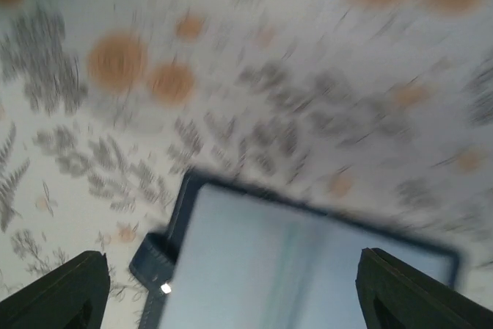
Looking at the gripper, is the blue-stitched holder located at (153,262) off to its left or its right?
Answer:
Should be left.
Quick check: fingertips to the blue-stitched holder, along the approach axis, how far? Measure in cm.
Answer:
Looks like 6.1 centimetres.
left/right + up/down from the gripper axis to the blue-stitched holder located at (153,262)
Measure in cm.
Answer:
Shift 4.6 centimetres to the left and 5.8 centimetres down.
